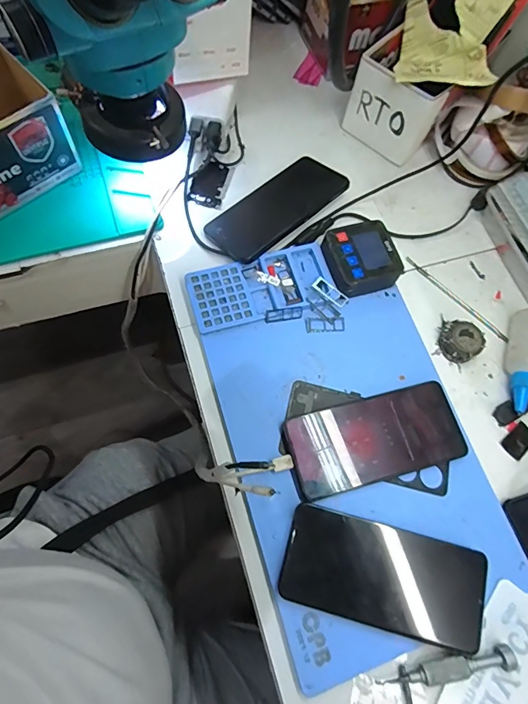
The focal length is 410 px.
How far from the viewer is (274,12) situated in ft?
1.887

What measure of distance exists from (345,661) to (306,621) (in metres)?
0.041

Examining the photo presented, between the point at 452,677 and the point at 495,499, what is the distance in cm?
14.8

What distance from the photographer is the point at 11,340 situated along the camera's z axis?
3.601ft

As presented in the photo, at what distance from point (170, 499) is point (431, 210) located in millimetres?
487

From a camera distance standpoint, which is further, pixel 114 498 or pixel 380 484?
pixel 114 498

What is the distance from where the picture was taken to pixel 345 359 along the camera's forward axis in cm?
41.5

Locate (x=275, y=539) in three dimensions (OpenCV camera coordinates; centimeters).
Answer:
(1.0, 16.2, 35.1)

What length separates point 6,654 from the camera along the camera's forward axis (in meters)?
0.276

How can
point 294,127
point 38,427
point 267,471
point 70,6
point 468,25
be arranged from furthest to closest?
1. point 38,427
2. point 294,127
3. point 468,25
4. point 267,471
5. point 70,6

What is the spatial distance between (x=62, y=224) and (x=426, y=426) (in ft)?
1.420

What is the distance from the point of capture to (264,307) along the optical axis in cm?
42.2

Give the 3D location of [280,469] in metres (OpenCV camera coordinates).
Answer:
(0.014, 0.105, 0.364)

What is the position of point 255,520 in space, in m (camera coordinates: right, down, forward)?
(-0.008, 0.147, 0.358)

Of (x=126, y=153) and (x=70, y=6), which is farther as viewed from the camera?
(x=126, y=153)

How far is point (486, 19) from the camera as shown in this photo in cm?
43.0

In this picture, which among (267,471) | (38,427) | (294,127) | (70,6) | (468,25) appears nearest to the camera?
(70,6)

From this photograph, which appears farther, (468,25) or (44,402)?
(44,402)

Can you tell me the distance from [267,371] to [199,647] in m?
0.366

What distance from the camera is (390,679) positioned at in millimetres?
324

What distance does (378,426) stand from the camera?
1.253 feet

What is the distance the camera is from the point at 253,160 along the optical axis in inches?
19.86

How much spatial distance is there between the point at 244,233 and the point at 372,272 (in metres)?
0.143
